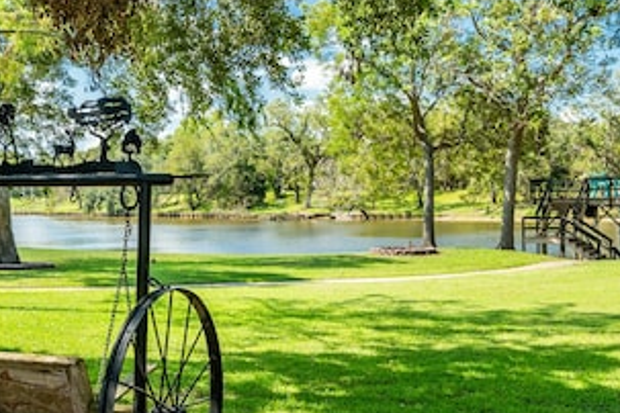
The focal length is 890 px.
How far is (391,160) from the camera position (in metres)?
30.3

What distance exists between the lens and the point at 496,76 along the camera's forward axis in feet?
85.4

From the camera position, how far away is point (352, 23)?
1015 centimetres

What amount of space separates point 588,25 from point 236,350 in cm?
1894

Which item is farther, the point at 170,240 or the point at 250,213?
the point at 250,213

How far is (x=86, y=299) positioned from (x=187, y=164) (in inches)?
2301

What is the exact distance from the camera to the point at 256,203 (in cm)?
7486

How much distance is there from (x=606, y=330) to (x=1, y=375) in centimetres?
920

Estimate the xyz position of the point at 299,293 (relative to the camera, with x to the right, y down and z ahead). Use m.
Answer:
(-0.19, 1.52, 15.55)

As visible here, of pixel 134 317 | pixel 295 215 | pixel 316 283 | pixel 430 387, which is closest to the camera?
pixel 134 317

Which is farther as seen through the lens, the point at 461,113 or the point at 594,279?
the point at 461,113

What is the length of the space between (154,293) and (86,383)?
1.61ft

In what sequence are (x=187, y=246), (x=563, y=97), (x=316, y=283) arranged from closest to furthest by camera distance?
(x=316, y=283)
(x=563, y=97)
(x=187, y=246)

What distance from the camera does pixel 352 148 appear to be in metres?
30.4

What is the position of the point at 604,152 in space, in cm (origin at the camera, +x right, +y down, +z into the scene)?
(1975, -361, 6201)

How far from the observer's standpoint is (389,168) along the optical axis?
30.6 metres

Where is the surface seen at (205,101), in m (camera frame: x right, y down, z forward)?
(-1.23, -1.23, 10.47)

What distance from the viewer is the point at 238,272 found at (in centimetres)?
2010

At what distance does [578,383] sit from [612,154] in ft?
187

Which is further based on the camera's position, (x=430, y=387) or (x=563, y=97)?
(x=563, y=97)

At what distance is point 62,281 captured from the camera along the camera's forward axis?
688 inches

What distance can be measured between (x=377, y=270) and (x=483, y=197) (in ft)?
159

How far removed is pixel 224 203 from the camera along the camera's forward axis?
7447cm
